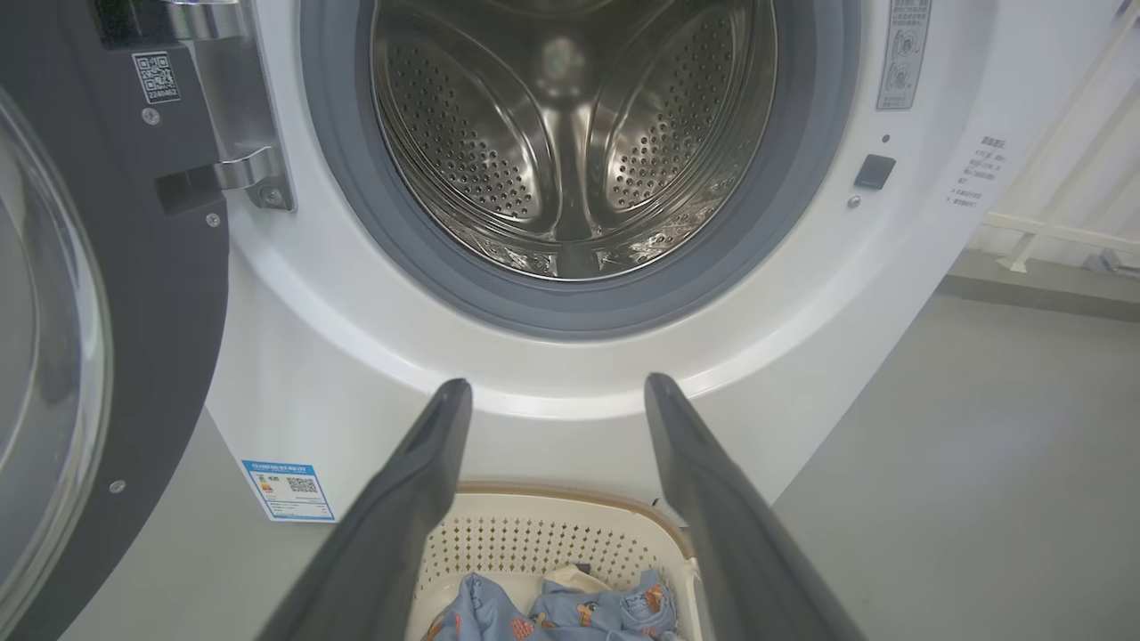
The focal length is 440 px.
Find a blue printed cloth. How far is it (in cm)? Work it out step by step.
Location: (631, 615)
Endpoints: (450, 605), (673, 605)
Span in pixels = 673 - 450 = 223 px
Physical span: about 19.4 cm
Depth = focal length * physical span / span in pixels = 440 * 19.4 / 223 = 38.3 cm
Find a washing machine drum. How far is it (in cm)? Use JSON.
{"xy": [580, 145], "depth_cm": 58.7}
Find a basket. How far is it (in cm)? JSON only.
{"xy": [517, 531], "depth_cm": 45.9}
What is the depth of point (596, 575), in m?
0.479
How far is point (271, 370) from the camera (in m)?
0.344
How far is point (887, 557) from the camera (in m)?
0.560
